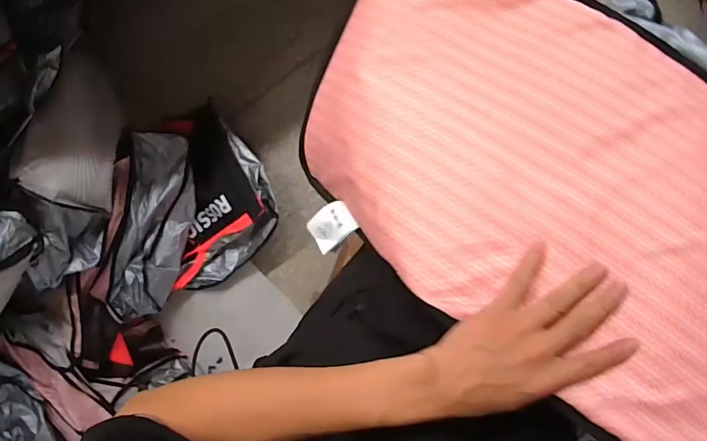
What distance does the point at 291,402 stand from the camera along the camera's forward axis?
335mm

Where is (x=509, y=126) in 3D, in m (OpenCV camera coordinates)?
(0.146, -0.087, 0.407)

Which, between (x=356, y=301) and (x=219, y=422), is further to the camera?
(x=356, y=301)

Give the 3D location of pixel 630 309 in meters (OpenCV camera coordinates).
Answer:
(0.233, 0.072, 0.331)

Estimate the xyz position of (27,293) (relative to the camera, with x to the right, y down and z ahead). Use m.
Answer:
(-0.723, 0.160, 0.832)

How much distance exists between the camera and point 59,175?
2.436ft

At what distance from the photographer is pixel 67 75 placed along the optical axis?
77.7cm

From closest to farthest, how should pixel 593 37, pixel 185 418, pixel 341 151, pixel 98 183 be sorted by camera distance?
pixel 185 418 → pixel 593 37 → pixel 341 151 → pixel 98 183

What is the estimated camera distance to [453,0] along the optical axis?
0.435 m

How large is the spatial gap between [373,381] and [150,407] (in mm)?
183

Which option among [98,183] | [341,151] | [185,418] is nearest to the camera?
[185,418]

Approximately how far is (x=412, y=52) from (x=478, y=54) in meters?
0.067

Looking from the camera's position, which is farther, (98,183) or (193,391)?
(98,183)

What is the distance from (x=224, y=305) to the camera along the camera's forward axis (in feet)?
3.619

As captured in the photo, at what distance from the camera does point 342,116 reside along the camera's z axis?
0.480 meters

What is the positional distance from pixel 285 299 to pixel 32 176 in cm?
65.5

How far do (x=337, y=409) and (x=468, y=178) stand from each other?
232mm

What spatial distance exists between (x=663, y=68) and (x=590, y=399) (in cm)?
31.1

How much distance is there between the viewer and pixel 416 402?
1.092 feet

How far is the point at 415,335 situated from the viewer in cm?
40.3

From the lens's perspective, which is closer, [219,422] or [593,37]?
[219,422]

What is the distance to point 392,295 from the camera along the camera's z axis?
437 millimetres

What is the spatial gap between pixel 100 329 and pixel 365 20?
895mm
